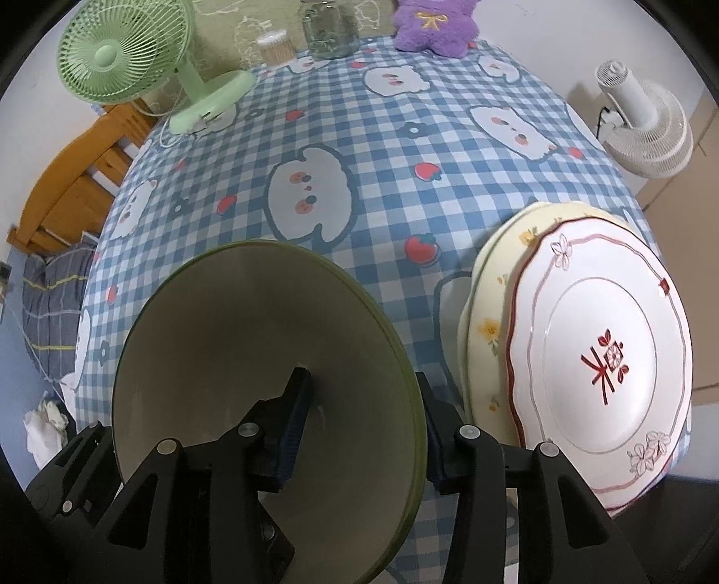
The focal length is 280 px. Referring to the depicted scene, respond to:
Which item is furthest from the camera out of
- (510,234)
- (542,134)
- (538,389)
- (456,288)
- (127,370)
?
(542,134)

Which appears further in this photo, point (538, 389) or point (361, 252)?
point (361, 252)

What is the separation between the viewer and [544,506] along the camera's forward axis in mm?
44

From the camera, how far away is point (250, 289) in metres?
0.103

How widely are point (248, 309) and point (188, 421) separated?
2.60 inches

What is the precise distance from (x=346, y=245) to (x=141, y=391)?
0.526 feet

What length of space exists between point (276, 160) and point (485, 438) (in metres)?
0.277

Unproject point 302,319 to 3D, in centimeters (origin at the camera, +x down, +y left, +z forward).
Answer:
(0.4, 2.2, 10.7)

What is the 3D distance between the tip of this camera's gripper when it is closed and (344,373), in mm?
27

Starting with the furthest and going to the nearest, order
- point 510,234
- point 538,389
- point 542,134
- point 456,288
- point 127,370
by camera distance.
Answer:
point 542,134 → point 456,288 → point 510,234 → point 538,389 → point 127,370

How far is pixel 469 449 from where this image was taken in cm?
6.6

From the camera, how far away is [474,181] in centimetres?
19.9

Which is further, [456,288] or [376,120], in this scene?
[376,120]

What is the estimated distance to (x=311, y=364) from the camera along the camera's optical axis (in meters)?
0.115

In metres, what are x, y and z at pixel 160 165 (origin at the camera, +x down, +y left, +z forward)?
(-0.207, 0.286, 0.285)

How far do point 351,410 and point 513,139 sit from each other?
0.942 feet

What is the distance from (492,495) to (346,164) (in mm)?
248

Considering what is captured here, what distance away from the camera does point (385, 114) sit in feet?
0.786

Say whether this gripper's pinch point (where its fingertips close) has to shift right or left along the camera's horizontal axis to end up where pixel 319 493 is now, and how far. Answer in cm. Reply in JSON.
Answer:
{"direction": "left", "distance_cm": 1.8}

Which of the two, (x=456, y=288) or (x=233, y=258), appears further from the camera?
(x=456, y=288)

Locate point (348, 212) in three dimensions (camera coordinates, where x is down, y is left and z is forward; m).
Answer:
(-0.074, 0.007, 0.205)

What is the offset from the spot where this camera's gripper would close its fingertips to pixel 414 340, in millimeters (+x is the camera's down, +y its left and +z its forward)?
(-17, -34, 40)

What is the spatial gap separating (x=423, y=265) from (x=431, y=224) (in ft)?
0.114

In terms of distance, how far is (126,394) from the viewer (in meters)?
0.087

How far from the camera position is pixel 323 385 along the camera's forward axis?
11.5cm

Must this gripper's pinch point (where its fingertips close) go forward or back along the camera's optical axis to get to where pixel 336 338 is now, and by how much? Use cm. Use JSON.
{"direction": "back", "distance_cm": 2.9}

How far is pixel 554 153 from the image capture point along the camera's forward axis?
20.0 cm
